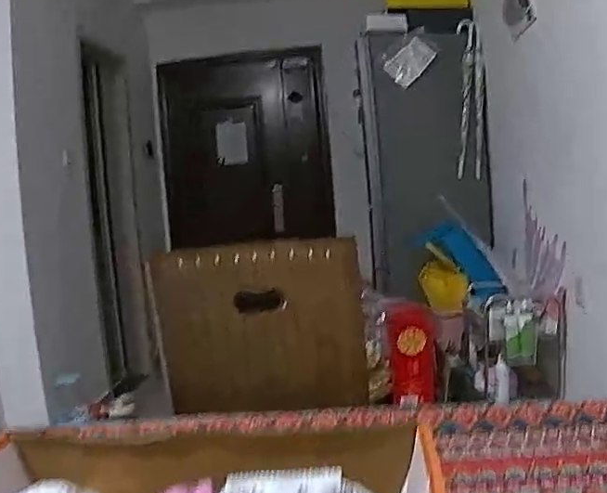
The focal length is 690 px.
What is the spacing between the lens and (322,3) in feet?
15.592

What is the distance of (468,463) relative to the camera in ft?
1.818

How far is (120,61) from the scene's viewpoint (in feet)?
13.622

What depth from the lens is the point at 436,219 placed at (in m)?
3.089

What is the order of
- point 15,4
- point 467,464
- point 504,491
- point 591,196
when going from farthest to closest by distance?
point 15,4 > point 591,196 > point 467,464 > point 504,491

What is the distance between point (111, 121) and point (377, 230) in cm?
186.6

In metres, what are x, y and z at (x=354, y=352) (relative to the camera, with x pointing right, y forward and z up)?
(0.094, 1.266, -0.194)

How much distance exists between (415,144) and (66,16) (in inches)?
73.80

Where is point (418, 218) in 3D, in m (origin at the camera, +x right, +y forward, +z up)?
(0.511, 3.091, 0.134)

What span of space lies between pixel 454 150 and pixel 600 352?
1558 millimetres

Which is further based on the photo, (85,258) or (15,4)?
(85,258)

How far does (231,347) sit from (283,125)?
3.799m

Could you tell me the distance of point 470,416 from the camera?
678 mm

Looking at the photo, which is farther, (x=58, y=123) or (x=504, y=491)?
(x=58, y=123)

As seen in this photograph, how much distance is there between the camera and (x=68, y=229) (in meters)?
3.227

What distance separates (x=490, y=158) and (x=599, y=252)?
1.389 m

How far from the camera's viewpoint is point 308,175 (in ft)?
16.083

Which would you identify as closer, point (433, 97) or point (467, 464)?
point (467, 464)

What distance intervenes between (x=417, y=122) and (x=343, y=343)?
201.1 cm

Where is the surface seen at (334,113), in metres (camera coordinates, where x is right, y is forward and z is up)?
(0.221, 4.848, 0.948)

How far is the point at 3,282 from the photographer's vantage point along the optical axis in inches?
108.36

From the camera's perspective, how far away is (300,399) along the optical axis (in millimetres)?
1239

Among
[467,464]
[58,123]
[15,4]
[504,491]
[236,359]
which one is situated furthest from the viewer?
[58,123]
